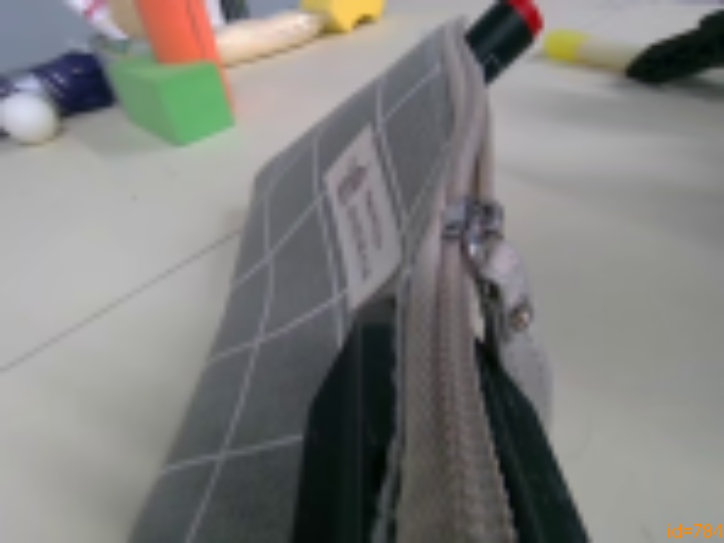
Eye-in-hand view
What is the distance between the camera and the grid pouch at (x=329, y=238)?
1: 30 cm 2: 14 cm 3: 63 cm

2

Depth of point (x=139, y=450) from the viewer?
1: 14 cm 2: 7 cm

1

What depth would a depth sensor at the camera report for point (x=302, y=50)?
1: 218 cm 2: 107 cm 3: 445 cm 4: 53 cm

4

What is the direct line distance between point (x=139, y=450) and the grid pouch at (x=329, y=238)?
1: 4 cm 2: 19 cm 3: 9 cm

3

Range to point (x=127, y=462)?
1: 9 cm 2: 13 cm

2

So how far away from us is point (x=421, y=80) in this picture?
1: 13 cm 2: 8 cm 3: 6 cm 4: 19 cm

1

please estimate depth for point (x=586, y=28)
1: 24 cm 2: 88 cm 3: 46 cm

3

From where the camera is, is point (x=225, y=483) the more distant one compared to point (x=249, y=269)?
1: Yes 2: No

2

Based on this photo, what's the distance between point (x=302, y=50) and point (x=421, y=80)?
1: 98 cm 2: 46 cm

2

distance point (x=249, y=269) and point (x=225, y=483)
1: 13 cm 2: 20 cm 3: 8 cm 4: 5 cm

3

